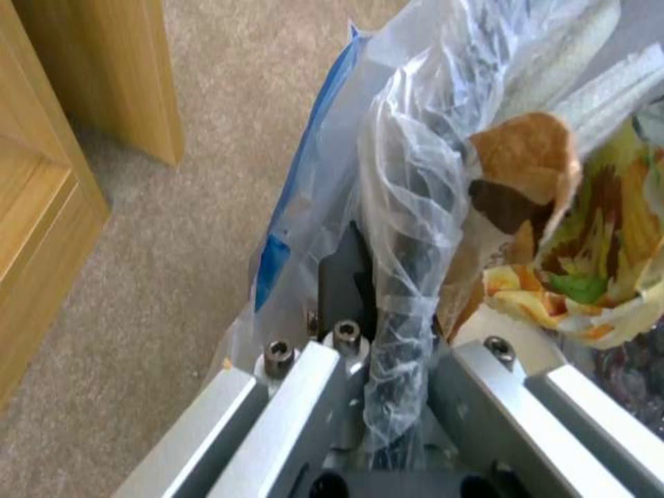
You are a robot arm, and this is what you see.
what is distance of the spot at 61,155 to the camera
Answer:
I'd estimate 32.6 cm.
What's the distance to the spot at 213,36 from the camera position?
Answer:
Maybe 57.1 cm.
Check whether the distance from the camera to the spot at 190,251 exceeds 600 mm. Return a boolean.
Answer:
False
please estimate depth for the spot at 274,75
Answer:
Roughly 57.4 cm from the viewpoint.
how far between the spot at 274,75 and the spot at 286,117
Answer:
~7.2 cm
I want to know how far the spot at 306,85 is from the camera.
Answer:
I'd say 58.4 cm.
